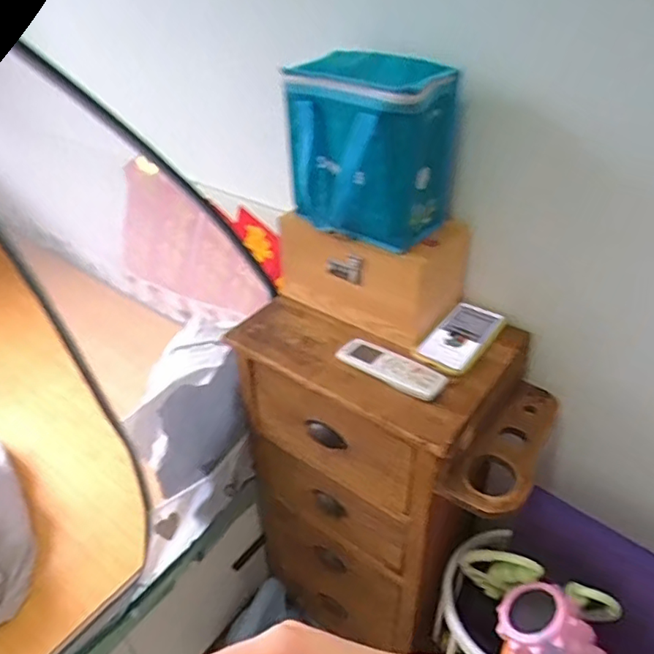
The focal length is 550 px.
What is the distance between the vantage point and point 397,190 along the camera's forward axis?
28.24 inches

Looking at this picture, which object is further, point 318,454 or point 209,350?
point 209,350

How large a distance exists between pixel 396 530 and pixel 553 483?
0.28 metres

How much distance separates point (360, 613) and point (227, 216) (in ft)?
2.86

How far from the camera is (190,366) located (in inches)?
43.83

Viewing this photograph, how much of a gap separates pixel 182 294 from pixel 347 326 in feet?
2.11

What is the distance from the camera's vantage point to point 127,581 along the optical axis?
3.107 feet

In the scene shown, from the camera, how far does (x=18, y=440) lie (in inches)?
45.73

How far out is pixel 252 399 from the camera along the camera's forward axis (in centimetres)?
95.3

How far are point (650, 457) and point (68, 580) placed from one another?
3.290ft

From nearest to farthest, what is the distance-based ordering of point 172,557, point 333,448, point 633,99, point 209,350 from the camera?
point 633,99, point 333,448, point 172,557, point 209,350

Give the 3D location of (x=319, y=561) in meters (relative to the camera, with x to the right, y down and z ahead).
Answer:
(-0.016, 0.475, 1.105)

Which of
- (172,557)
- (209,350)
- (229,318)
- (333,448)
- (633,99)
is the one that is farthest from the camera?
(229,318)

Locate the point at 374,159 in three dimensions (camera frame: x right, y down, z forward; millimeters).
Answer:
(61, -215, 703)

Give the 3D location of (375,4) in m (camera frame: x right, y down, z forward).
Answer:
(0.068, -0.451, 0.763)

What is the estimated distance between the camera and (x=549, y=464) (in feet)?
2.94

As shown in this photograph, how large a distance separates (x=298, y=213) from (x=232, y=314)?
489mm

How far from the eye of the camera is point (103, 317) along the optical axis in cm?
150.9

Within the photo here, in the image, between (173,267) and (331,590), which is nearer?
(331,590)

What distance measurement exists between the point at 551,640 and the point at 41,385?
47.89 inches

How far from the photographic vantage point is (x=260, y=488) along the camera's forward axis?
3.655 feet

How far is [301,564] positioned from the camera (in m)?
1.18
